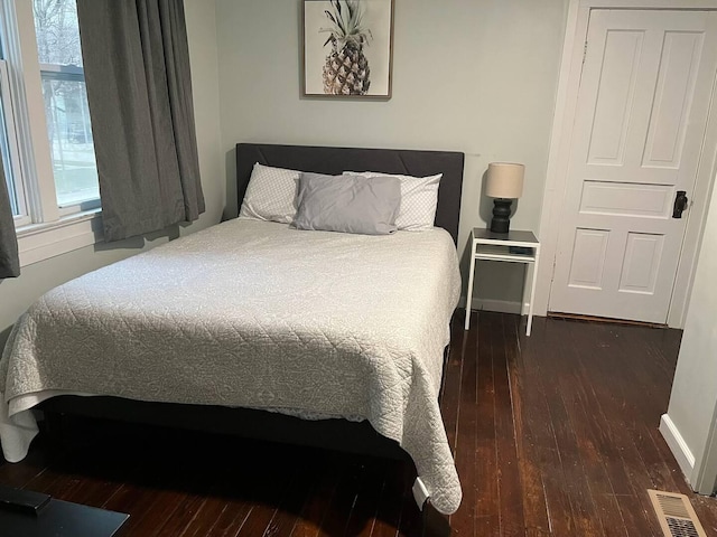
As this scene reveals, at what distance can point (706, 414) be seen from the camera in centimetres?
197

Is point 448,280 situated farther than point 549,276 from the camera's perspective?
No

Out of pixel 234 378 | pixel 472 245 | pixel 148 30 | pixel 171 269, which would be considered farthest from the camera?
pixel 472 245

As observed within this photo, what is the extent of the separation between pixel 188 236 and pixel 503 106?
213 cm

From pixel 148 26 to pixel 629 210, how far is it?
10.1 ft

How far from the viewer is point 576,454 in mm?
2191

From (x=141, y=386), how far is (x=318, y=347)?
26.7 inches

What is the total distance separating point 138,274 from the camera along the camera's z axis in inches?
86.0

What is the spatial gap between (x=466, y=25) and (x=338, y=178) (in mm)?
1262

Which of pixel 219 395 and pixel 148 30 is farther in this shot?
pixel 148 30

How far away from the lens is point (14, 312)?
7.35 feet

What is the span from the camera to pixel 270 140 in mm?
3814

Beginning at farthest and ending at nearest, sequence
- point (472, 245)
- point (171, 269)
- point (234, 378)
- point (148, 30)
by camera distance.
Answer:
1. point (472, 245)
2. point (148, 30)
3. point (171, 269)
4. point (234, 378)

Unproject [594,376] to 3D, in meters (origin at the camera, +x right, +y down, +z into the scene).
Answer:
(1.27, 0.58, 2.87)

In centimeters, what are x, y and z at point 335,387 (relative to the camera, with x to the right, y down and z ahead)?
(-7, 39, 172)

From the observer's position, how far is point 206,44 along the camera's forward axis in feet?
11.7

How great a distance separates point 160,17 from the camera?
2906mm

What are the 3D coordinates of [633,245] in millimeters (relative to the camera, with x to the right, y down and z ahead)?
(1828, -153, 3535)

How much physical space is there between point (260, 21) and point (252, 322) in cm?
264

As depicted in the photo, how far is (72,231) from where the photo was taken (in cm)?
255

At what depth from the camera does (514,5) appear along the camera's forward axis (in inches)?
129

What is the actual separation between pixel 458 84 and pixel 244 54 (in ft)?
4.88

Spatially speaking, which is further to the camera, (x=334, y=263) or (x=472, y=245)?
(x=472, y=245)
